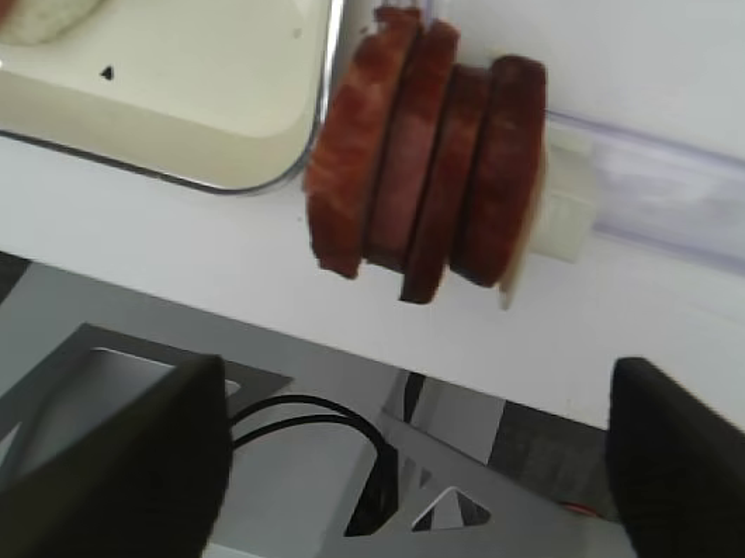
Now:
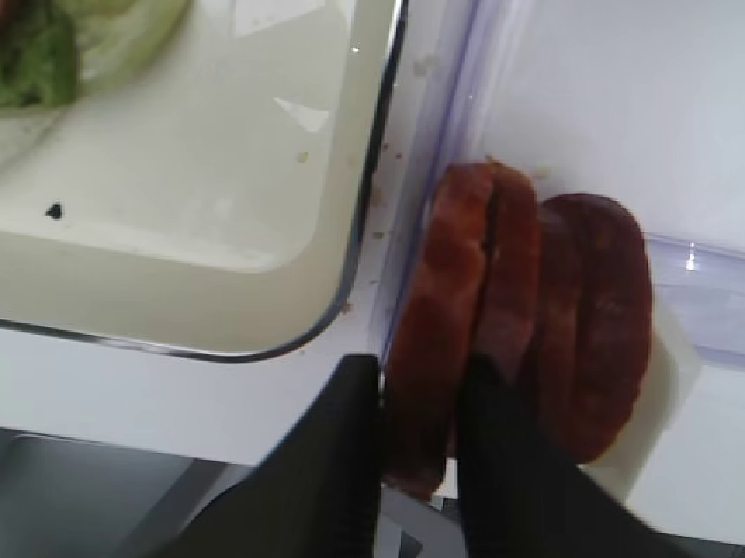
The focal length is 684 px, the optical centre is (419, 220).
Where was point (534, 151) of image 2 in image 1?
[491, 35]
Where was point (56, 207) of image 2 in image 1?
[109, 69]
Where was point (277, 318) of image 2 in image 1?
[268, 166]
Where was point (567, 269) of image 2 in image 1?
[475, 96]
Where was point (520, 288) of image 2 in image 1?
[425, 97]
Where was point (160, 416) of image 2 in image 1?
[183, 268]
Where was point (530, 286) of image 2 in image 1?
[434, 96]
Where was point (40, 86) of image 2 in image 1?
out of view
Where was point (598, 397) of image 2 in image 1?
[494, 204]
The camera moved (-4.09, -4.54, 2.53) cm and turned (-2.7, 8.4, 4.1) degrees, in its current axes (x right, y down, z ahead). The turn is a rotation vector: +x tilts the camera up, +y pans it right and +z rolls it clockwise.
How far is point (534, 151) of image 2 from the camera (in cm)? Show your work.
In image 1: (491, 35)
Lens distortion: small
With the camera's turn undone = (491, 35) rotated by (2.7, -8.4, -4.1) degrees = (376, -1)
Shift in x = 376 - 534 = -158 px
Pixels from centre = 376 - 419 = -43 px
Depth = (focal length × move right - pixels from centre × move ahead) / shift = (684 × (-4.09) - (-43) × 2.53) / (-158) = (-2797.56 - (-108.79)) / (-158) = -2688.77 / (-158) = 17.0 cm
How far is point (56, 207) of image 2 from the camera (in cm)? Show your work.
In image 1: (109, 69)
Lens distortion: small
With the camera's turn undone = (109, 69) rotated by (2.7, -8.4, -4.1) degrees = (-39, 49)
Shift in y = 49 - 207 = -158 px
Pixels from centre = 49 - 220 = -171 px
Depth = (focal length × move down - pixels from centre × move ahead) / shift = (684 × (-4.54) - (-171) × 2.53) / (-158) = (-3105.36 - (-432.63)) / (-158) = -2672.73 / (-158) = 16.9 cm
